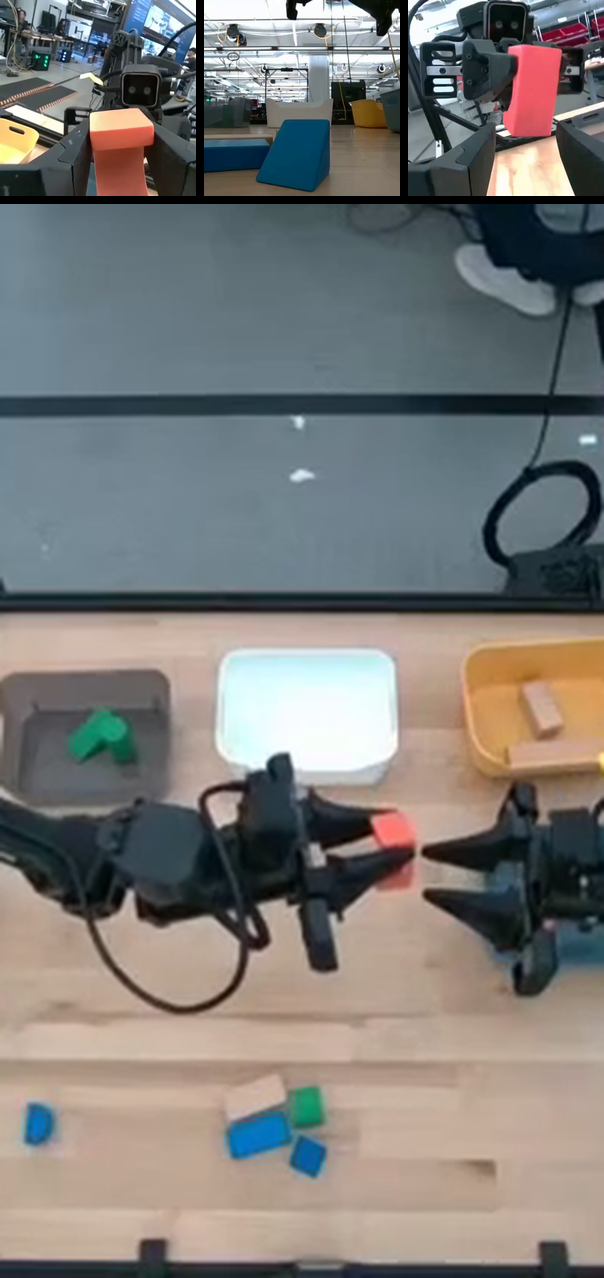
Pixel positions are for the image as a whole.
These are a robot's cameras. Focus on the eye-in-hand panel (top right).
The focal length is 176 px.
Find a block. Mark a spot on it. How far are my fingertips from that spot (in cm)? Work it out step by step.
Where the fingertips would meet: pixel (525, 128), depth ≈ 10.9 cm
Block: pixel (532, 98), depth ≈ 11.5 cm
Ahead = object depth − fingertip depth = 11.5 − 10.9 = 0.6 cm
Right of the fingertips ≈ 0.5 cm
Down from the fingertips ≈ -1.9 cm
Distance = √(ahead² + right² + down²) = √(0.6² + 0.5² + (-1.9)²) = 2.1 cm
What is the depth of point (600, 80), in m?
2.860
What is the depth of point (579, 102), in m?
3.018
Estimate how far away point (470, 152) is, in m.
0.066
